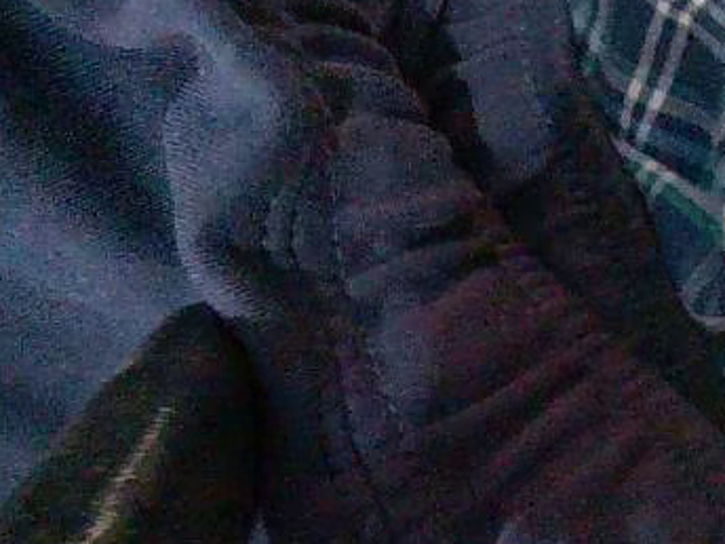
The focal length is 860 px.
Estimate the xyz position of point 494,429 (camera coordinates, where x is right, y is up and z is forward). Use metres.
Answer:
(0.014, -0.017, 0.090)

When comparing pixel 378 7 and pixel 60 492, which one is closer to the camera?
pixel 60 492

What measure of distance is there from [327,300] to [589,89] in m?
0.053

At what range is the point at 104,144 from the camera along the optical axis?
10.5 cm

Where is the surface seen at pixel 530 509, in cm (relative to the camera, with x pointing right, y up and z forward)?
(1.8, -2.5, 8.7)

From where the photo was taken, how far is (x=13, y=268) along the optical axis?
0.110 metres

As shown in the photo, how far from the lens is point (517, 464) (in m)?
0.089

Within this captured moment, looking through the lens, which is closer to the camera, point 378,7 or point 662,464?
point 662,464

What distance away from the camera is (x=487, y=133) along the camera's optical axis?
117 millimetres

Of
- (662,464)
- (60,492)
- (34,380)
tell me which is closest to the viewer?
(60,492)

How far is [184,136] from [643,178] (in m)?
0.065

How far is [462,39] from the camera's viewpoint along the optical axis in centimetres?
12.1

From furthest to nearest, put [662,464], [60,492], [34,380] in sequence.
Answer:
1. [34,380]
2. [662,464]
3. [60,492]

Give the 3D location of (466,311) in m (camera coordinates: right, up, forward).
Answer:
(0.011, -0.004, 0.092)

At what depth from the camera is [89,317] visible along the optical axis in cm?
11.0

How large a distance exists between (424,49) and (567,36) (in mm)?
21

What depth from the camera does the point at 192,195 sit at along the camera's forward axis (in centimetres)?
9.0

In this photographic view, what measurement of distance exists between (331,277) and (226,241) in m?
0.011

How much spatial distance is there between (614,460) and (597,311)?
24mm

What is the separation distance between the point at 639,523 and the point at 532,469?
0.013m

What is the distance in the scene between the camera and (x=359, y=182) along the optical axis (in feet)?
0.304

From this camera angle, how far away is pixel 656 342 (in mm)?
110

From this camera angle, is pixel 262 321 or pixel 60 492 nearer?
pixel 60 492
